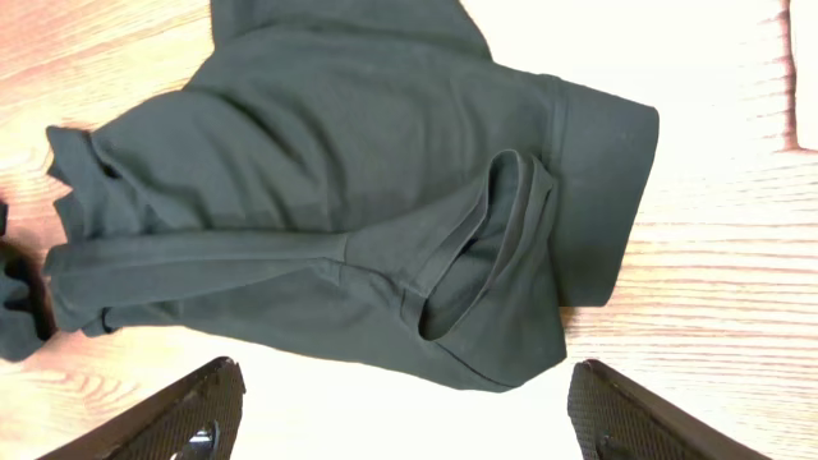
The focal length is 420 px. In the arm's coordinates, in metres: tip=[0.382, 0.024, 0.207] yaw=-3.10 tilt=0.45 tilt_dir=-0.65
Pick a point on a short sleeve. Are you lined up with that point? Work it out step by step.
Short sleeve: at (432, 21)
Spot straight below the gripper: (506, 246)
Gap right in the image ≈ -0.063 m
Gap up in the image ≈ 0.154 m
Image right, in the arm's axes = (cos(yaw), sin(yaw)) = (cos(-3.10), sin(-3.10)) = (-0.999, -0.042)
Image up, in the arm's axes = (-sin(yaw), cos(yaw)) = (0.042, -0.999)
Move = gap right · image right + gap up · image up = -0.063 · (-0.999, -0.042) + 0.154 · (0.042, -0.999) = (0.069, -0.151) m
Target = tip + move = (0.382, 0.024) + (0.069, -0.151) = (0.451, -0.127) m
Distance to move = √(0.069² + (-0.151)²) = 0.166 m
Lined up (within 0.02 m)? 0.166 ≥ 0.02, so no
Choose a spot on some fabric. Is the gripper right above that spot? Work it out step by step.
Fabric: at (355, 205)
Spot straight below the gripper: (506, 246)
Gap right in the image ≈ -0.126 m
Gap up in the image ≈ 0.018 m
Image right, in the arm's axes = (cos(yaw), sin(yaw)) = (cos(-3.10), sin(-3.10)) = (-0.999, -0.042)
Image up, in the arm's axes = (-sin(yaw), cos(yaw)) = (0.042, -0.999)
Move = gap right · image right + gap up · image up = -0.126 · (-0.999, -0.042) + 0.018 · (0.042, -0.999) = (0.127, -0.013) m
Target = tip + move = (0.382, 0.024) + (0.127, -0.013) = (0.509, 0.011) m
Distance to move = √(0.127² + (-0.013)²) = 0.128 m
Lined up (within 0.02 m)? 0.128 ≥ 0.02, so no
